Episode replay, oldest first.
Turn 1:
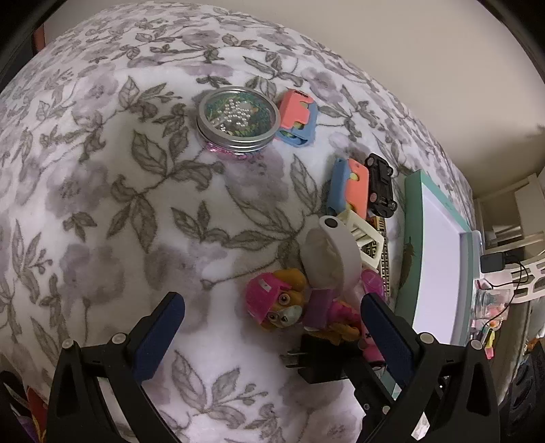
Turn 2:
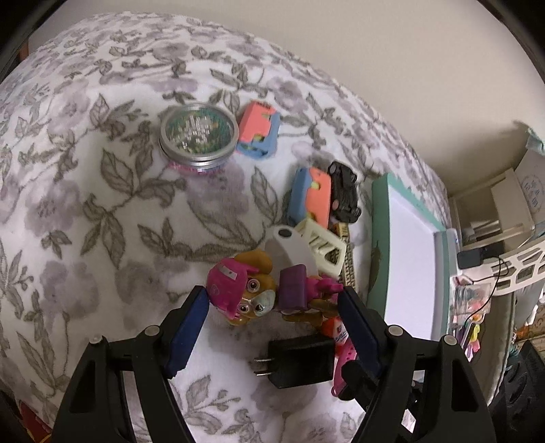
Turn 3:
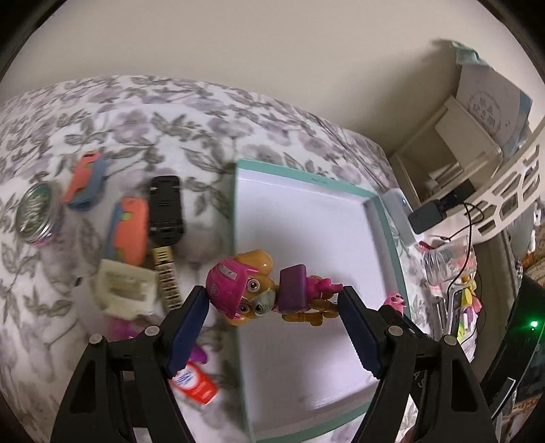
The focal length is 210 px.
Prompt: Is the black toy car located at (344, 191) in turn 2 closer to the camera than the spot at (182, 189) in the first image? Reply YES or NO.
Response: NO

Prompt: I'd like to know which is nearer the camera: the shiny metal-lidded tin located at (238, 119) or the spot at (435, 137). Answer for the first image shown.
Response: the shiny metal-lidded tin located at (238, 119)

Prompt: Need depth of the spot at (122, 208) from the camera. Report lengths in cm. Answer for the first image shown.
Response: 13.1 centimetres

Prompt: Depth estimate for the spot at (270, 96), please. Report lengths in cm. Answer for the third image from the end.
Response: 20.2 centimetres

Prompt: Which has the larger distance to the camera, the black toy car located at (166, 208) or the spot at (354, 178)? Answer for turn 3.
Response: the spot at (354, 178)

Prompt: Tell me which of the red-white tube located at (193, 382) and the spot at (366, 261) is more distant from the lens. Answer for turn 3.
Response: the spot at (366, 261)

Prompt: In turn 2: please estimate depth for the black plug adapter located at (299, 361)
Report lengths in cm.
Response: 14.0 centimetres

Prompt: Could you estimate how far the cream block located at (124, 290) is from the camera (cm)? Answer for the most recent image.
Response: 12.9 centimetres

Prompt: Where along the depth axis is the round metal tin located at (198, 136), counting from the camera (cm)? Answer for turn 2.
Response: 15.3 centimetres

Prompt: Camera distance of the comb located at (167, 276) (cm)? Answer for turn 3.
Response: 15.6 centimetres

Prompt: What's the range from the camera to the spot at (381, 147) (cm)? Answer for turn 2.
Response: 33.1 centimetres

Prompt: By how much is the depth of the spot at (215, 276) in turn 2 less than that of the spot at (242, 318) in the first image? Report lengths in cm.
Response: 4.0 centimetres

